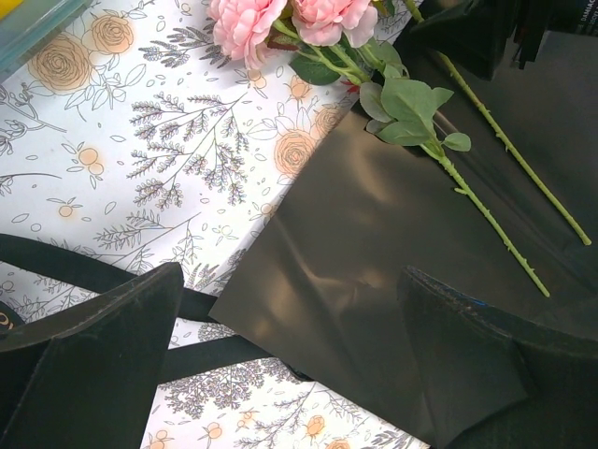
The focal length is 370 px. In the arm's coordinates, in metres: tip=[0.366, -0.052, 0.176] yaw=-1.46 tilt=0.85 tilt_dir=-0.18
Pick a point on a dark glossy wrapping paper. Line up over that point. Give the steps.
Dark glossy wrapping paper: at (372, 210)
Going straight down, the gripper lands at: (231, 236)
Offset right in the picture ~ 0.124 m
Offset up in the picture ~ 0.020 m
Picture right, in the arm's axes = (cos(yaw), sin(yaw)) = (cos(-1.46), sin(-1.46)) = (0.111, -0.994)
Picture up, in the arm's axes = (-sin(yaw), cos(yaw)) = (0.994, 0.111)
Move = offset right * picture right + offset up * picture up = 0.124 * (0.111, -0.994) + 0.020 * (0.994, 0.111) = (0.034, -0.121) m
New position = tip + move = (0.366, -0.052) + (0.034, -0.121) = (0.400, -0.173) m
Distance to move = sqrt(0.034**2 + (-0.121)**2) = 0.126 m
Lined up to begin with (within 0.02 m)? 0.126 >= 0.02, so no
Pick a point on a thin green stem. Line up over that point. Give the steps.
Thin green stem: at (470, 93)
Going straight down, the gripper lands at: (231, 236)
Offset right in the picture ~ 0.223 m
Offset up in the picture ~ 0.130 m
Picture right, in the arm's axes = (cos(yaw), sin(yaw)) = (cos(-1.46), sin(-1.46)) = (0.111, -0.994)
Picture up, in the arm's axes = (-sin(yaw), cos(yaw)) = (0.994, 0.111)
Move = offset right * picture right + offset up * picture up = 0.223 * (0.111, -0.994) + 0.130 * (0.994, 0.111) = (0.154, -0.207) m
New position = tip + move = (0.366, -0.052) + (0.154, -0.207) = (0.520, -0.259) m
Distance to move = sqrt(0.154**2 + (-0.207)**2) = 0.258 m
Lined up to begin with (within 0.02 m)? 0.258 >= 0.02, so no
